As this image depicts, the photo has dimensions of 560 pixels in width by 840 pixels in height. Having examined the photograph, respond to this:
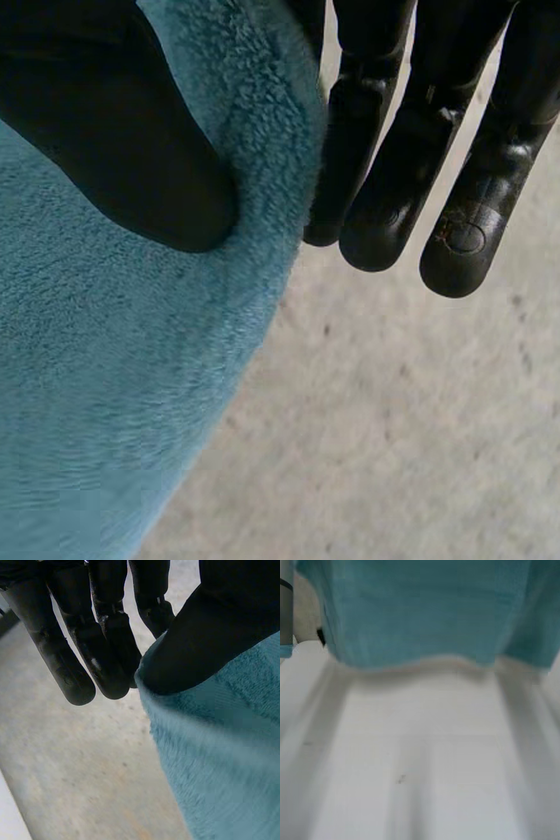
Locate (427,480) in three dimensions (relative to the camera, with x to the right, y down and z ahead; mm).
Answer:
(174, 237, 581)

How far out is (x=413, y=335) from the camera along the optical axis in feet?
1.975

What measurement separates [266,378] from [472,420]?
0.257 metres

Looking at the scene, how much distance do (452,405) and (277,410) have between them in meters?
0.215

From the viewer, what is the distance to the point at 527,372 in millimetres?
619

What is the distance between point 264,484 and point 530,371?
358 millimetres

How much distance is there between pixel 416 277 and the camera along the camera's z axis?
2.003 ft

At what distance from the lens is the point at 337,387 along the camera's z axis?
57.8 cm

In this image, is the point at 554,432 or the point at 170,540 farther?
the point at 554,432

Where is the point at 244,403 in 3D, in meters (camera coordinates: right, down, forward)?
(-0.039, 0.138, 0.561)

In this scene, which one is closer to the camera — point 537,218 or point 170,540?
point 170,540

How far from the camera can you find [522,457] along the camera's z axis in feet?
1.979

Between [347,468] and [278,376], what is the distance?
133 millimetres

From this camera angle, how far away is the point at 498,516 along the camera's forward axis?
589 millimetres

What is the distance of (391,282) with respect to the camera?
0.606 meters

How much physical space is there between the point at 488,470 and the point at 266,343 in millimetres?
312

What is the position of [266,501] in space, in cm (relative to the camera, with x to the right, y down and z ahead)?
(-1.4, 24.4, 55.1)

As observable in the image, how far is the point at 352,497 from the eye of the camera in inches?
22.27

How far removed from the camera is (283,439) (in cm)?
56.2

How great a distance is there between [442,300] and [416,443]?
176mm
